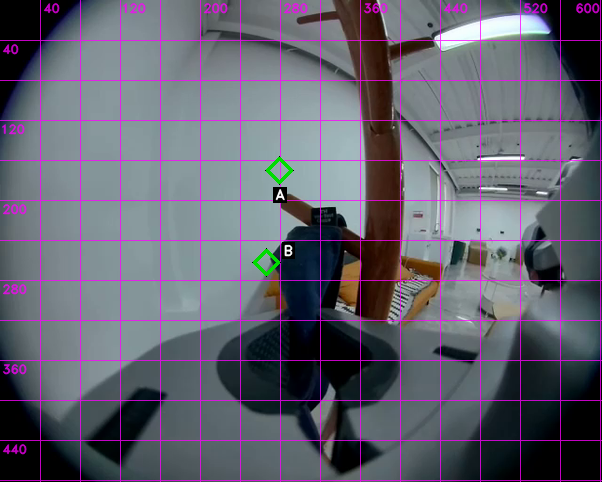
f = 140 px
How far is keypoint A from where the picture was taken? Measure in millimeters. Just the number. 915
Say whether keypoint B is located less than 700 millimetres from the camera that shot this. no
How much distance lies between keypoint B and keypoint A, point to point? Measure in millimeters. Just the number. 643
